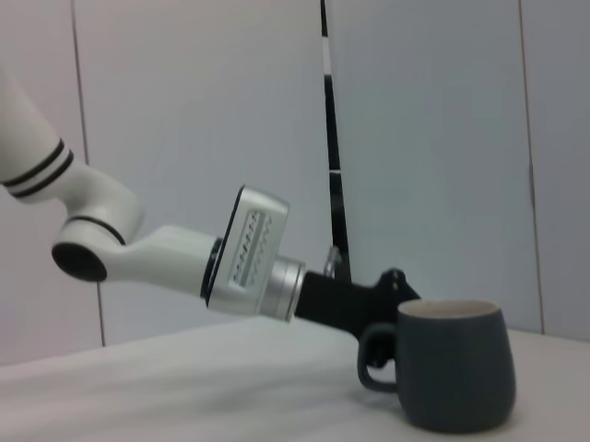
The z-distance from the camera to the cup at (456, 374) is 16.0 inches.
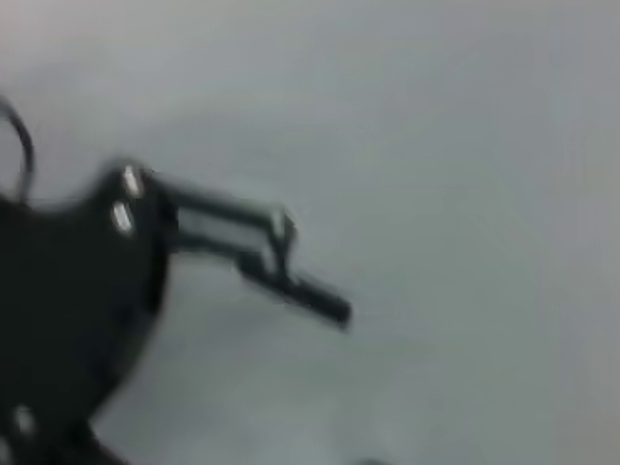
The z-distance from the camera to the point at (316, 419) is 13.4 inches.
